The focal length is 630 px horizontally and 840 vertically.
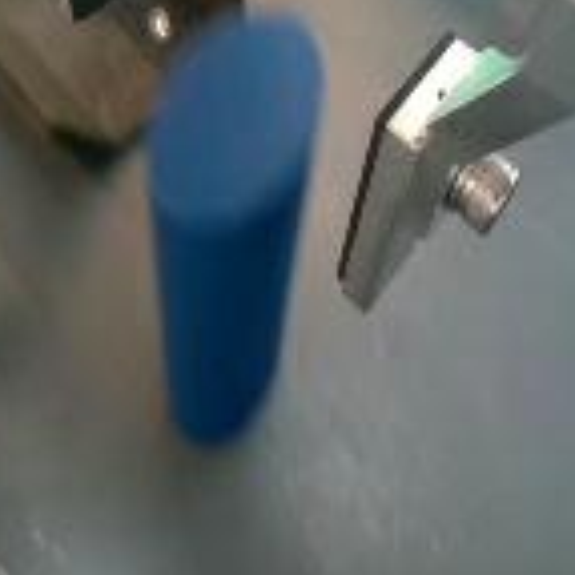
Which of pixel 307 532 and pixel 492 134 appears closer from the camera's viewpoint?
pixel 492 134

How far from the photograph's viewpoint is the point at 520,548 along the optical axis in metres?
0.214

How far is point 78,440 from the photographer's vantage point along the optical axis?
20.9cm

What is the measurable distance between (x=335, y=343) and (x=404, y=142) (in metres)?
0.133

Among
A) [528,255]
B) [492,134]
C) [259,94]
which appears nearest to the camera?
[492,134]

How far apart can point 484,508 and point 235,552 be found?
0.082 metres

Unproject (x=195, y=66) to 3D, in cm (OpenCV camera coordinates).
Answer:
(-2.2, -3.9, 14.6)

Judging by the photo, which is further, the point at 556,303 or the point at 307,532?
the point at 556,303

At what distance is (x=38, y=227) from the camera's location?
0.784ft

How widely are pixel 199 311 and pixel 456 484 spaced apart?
11.0cm

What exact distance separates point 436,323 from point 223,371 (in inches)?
3.85

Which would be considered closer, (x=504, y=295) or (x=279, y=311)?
(x=279, y=311)

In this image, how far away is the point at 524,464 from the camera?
22.5 cm

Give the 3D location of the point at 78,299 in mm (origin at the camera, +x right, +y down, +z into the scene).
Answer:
(-79, 4, 229)

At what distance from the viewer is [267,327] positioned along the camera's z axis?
0.178m

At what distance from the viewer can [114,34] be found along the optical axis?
27.4cm

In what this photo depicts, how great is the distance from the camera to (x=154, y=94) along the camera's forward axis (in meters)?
0.262

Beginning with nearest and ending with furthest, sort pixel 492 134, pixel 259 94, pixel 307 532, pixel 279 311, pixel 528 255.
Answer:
pixel 492 134
pixel 259 94
pixel 279 311
pixel 307 532
pixel 528 255

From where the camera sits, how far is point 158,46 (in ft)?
0.896

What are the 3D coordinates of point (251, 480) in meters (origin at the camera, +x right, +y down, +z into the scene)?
(-0.013, 0.048, 0.212)

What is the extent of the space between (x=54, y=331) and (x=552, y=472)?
17.5 centimetres

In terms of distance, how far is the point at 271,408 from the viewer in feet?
0.728

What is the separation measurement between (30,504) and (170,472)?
0.154 feet
